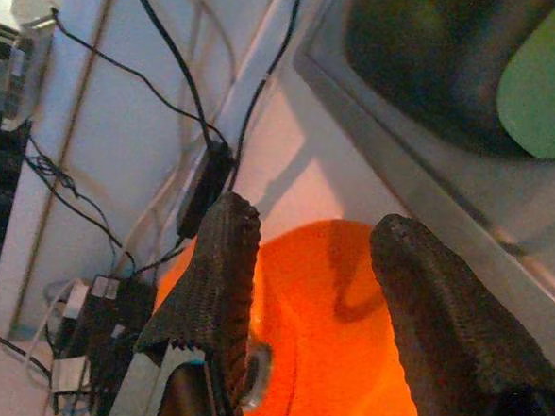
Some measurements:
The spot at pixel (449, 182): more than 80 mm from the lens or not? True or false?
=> true
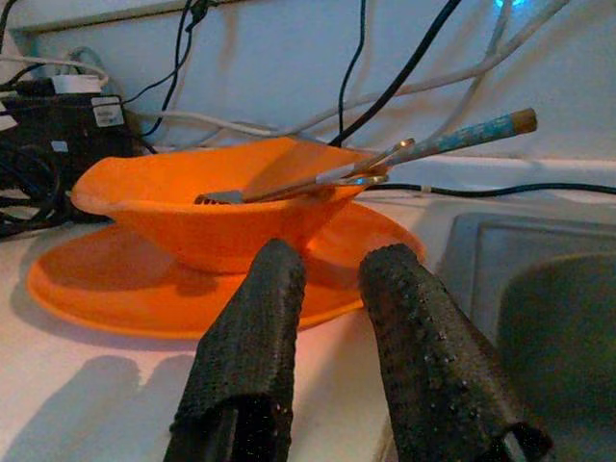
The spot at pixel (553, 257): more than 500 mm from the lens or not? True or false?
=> false
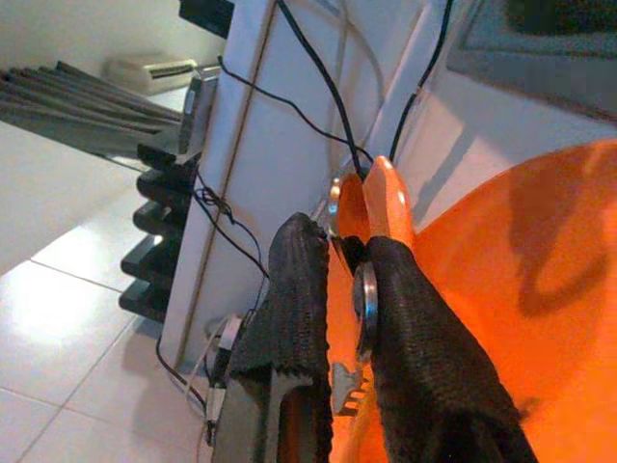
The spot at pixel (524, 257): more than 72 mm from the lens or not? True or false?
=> true
